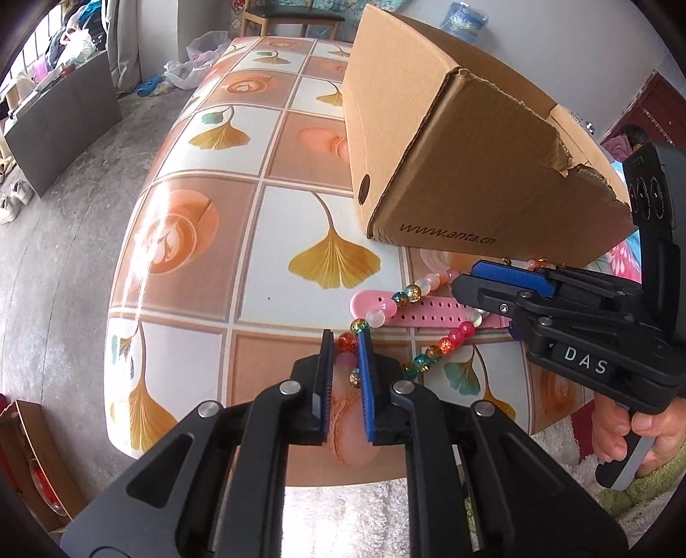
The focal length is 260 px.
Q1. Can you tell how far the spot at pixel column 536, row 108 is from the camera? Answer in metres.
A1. 0.253 metres.

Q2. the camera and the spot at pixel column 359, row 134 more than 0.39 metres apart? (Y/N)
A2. N.

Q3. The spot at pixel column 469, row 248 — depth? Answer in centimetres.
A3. 16.8 centimetres.

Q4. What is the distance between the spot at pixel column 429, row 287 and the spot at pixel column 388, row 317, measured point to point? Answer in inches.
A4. 1.3 inches.

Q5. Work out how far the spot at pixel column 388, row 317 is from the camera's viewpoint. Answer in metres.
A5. 0.136 metres.

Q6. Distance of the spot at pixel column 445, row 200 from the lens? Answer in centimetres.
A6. 12.2 centimetres.

